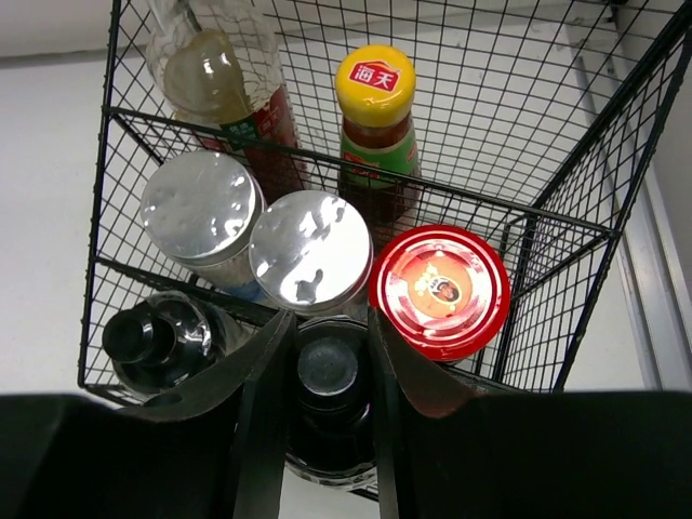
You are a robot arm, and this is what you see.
In this image, the depth of the red-lidded jar at (440, 290) is roughly 0.192 m.
In this image, the depth of the spot at (386, 52) is roughly 0.172 m.
Measured from the camera, the dark-capped bottle at (328, 373) is 0.109 m away.
From the lens, the spot at (434, 280) is about 0.194 m away.
The yellow-capped sauce bottle at (375, 119) lies at roughly 0.171 m from the camera.
The dark-capped bottle at (328, 373) and the yellow-capped sauce bottle at (375, 119) sit about 0.107 m from each other.
As the crow flies, the red-lidded jar at (440, 290) to the spot at (198, 303) is 0.128 m.
